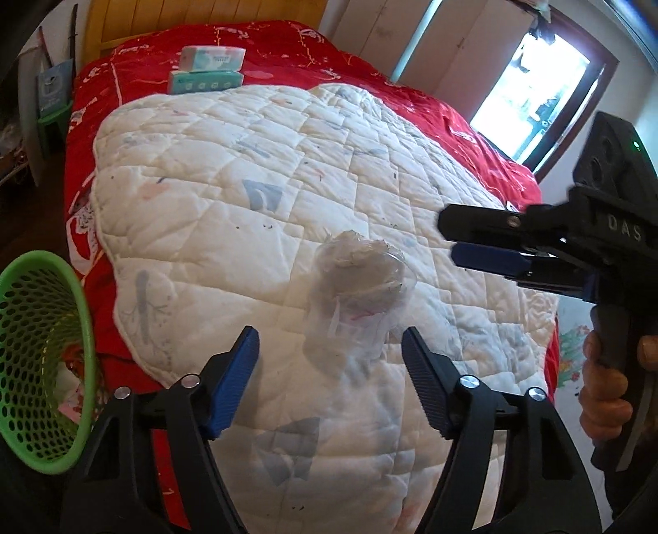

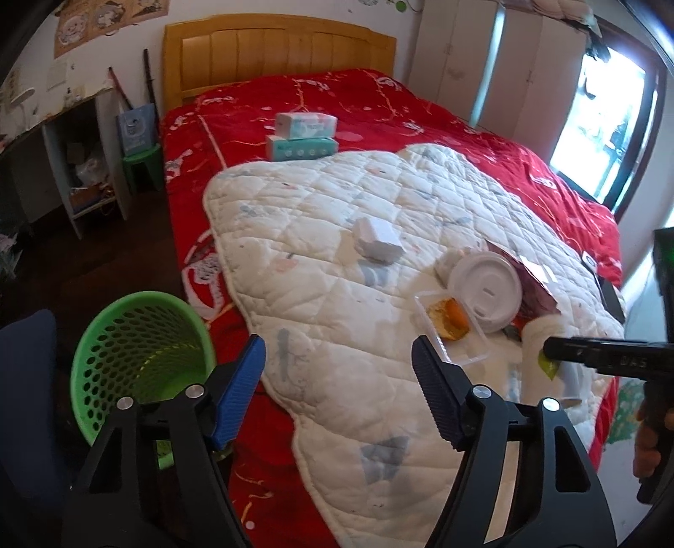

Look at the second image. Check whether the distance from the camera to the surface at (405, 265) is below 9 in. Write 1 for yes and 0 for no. 0
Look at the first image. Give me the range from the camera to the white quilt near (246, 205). 7.6 in
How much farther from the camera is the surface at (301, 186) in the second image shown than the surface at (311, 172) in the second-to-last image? 5.4 in
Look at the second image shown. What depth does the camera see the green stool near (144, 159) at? 42.9 in
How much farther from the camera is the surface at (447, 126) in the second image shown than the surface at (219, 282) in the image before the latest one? 40.8 in
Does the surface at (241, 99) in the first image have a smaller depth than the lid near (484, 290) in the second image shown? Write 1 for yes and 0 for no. 0
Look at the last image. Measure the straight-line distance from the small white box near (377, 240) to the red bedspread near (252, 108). 36.9 in
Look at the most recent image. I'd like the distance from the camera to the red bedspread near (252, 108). 34.1 in
